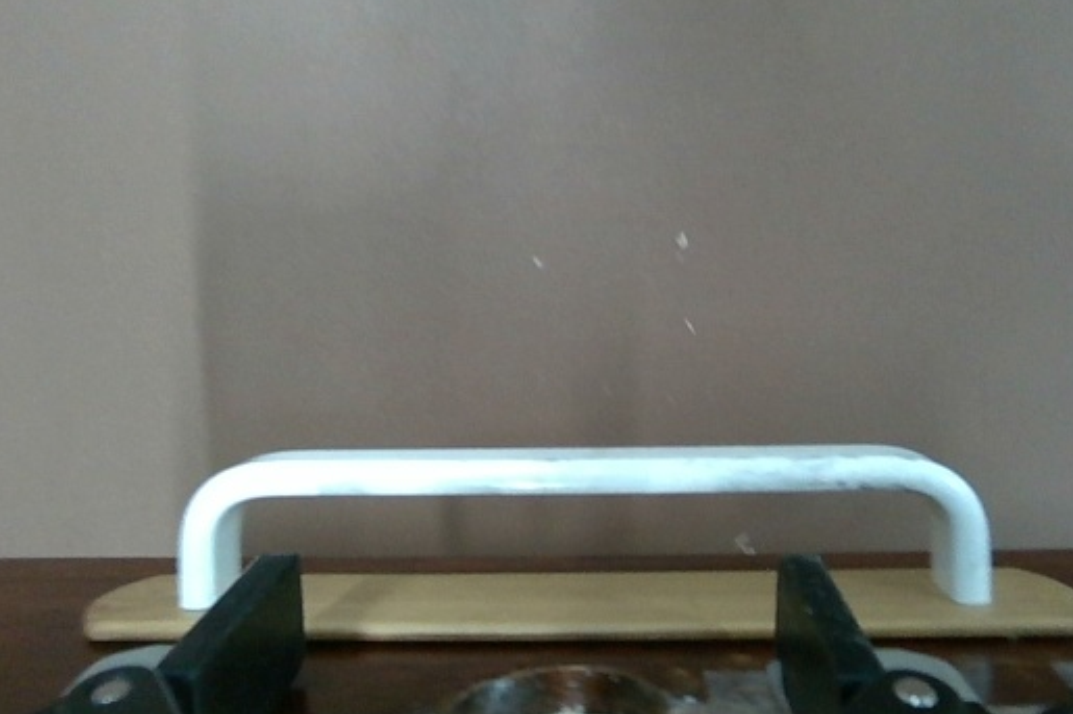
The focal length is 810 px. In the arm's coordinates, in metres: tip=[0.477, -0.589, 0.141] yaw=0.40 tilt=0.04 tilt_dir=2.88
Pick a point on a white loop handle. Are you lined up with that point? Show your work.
White loop handle: pixel (553, 469)
Where the gripper would land: (545, 574)
Offset right in the picture ~ 0.002 m
Offset up in the picture ~ 0.023 m
Picture right, in the arm's axes = (cos(yaw), sin(yaw)) = (cos(0.40), sin(0.40)) = (0.921, 0.389)
Picture up, in the arm's axes = (-sin(yaw), cos(yaw)) = (-0.389, 0.921)
Move = offset right * picture right + offset up * picture up = 0.002 * (0.921, 0.389) + 0.023 * (-0.389, 0.921) = (-0.007, 0.022) m
New position = tip + move = (0.477, -0.589) + (-0.007, 0.022) = (0.470, -0.567) m
Distance to move = sqrt((-0.007)**2 + 0.022**2) = 0.023 m
Lined up (within 0.02 m)? 0.023 >= 0.02, so no
